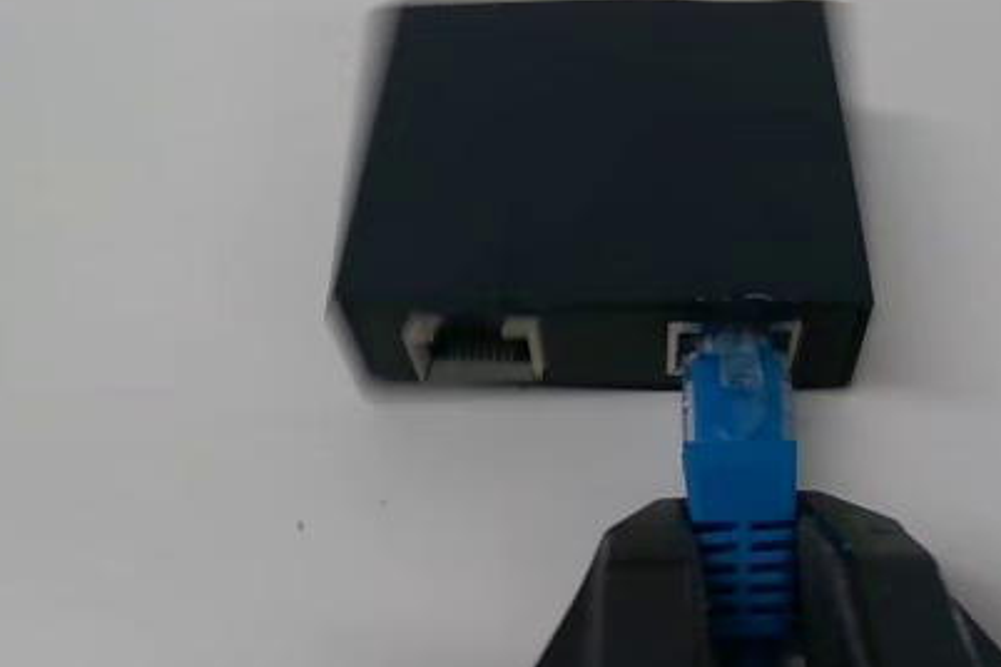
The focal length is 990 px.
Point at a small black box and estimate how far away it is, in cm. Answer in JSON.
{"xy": [598, 180], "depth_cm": 10.0}
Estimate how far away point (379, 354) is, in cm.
10.1
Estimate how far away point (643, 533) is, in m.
0.083
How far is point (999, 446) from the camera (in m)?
0.107
